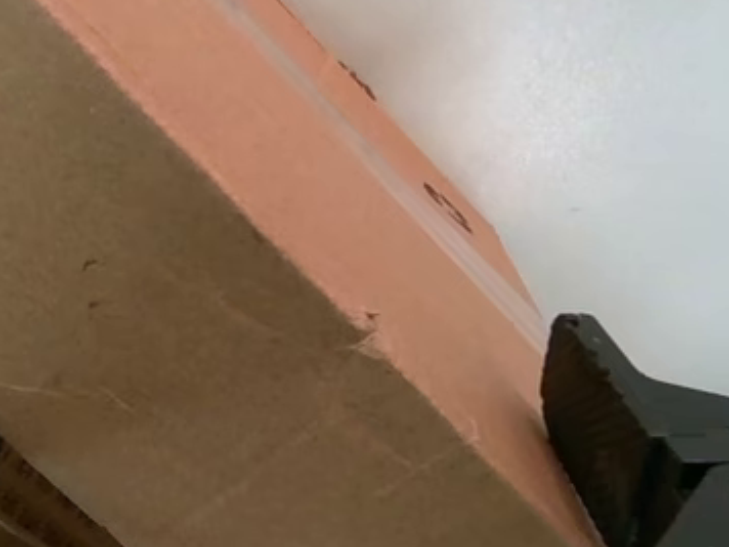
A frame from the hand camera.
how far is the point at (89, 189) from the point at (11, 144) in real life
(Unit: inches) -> I get 0.4 inches.
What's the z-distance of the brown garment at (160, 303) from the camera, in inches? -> I can't spot any brown garment.
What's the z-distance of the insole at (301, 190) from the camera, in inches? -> I'd need a view that shows the insole, and this one doesn't.
